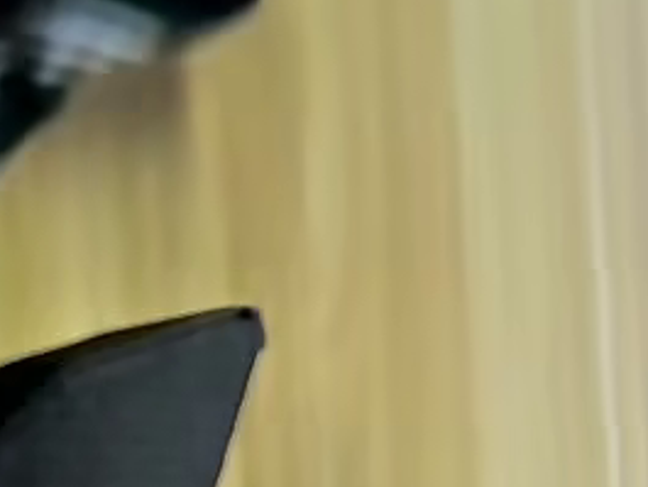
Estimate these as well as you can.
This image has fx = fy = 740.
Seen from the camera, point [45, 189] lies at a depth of 17 cm.
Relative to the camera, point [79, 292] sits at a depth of 17 cm.
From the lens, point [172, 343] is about 8 cm away.
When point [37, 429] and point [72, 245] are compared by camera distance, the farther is point [72, 245].
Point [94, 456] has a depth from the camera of 7 cm.
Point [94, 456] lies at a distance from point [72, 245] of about 11 cm.
